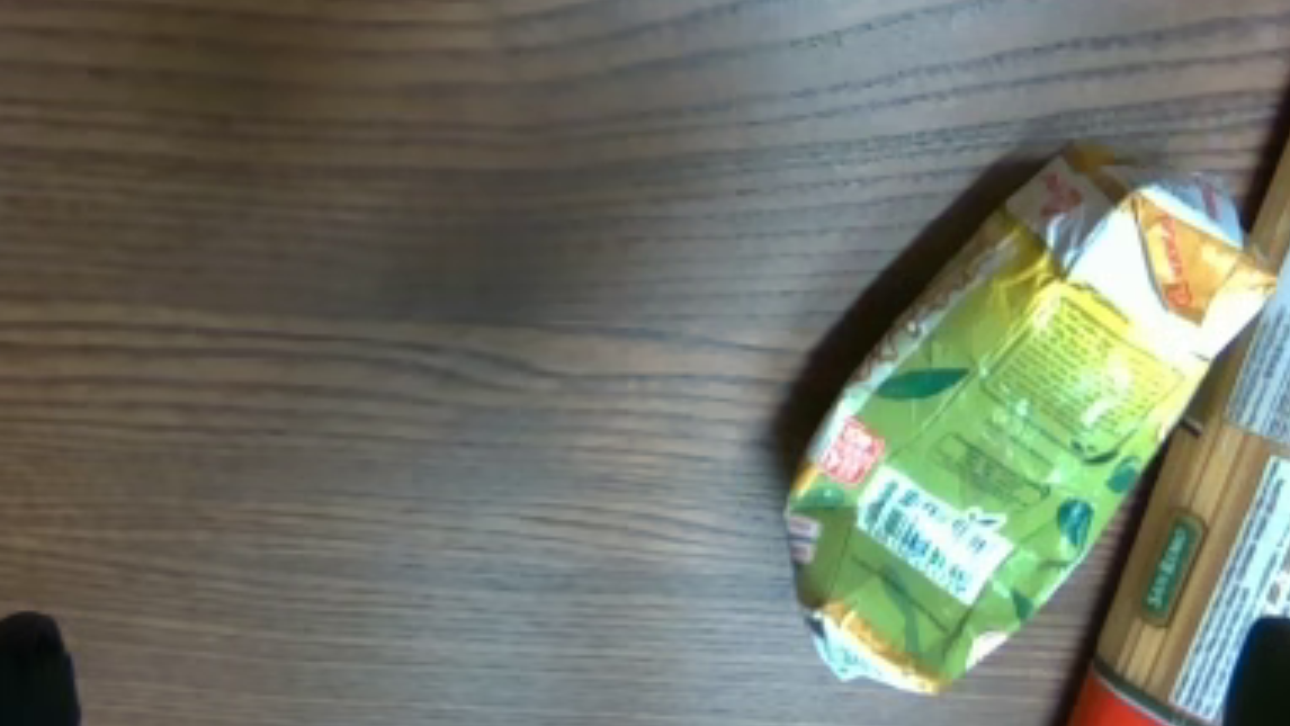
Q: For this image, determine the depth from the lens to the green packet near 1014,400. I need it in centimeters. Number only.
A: 24.4
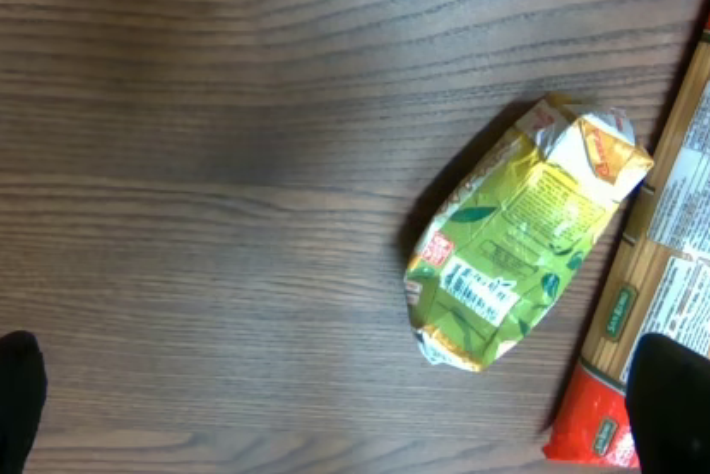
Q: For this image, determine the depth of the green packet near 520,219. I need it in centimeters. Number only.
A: 24.4
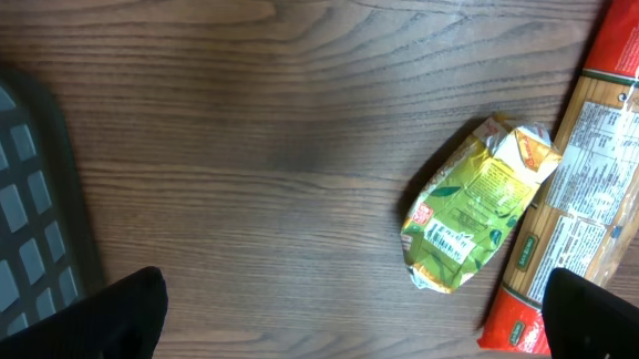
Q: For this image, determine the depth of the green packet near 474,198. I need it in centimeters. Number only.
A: 24.5
